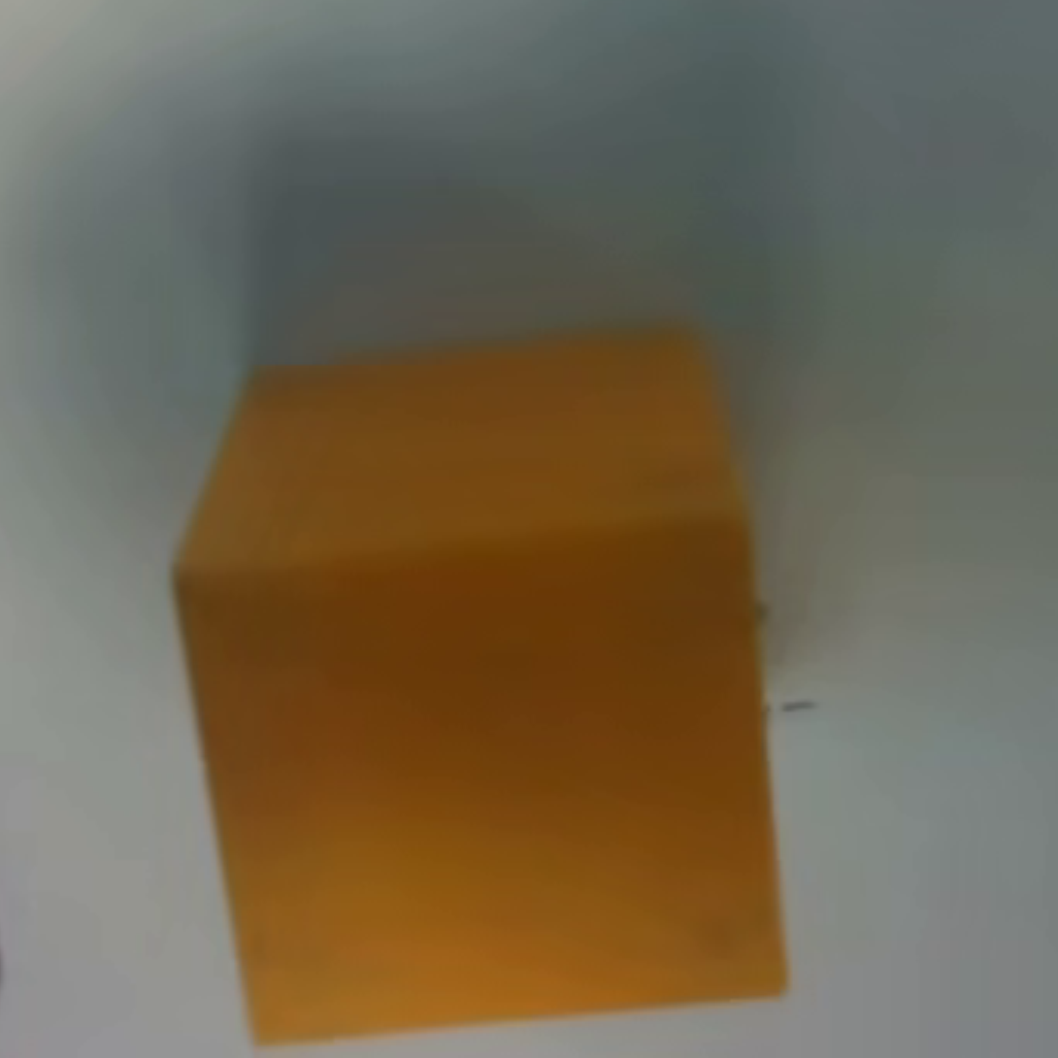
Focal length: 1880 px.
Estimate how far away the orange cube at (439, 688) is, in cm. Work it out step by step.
True size ≈ 3.5 cm
Opposite edges: (198, 711), (755, 658)
Size in pixels = √((755 − 198)² + (711 − 658)²) = 560 px
Distance from the camera = focal length × true size ÷ size in pixels = 1880 × 3.5 ÷ 560 = 11.8 cm
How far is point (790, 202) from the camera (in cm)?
14.4
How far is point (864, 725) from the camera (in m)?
0.155
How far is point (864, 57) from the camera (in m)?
0.141
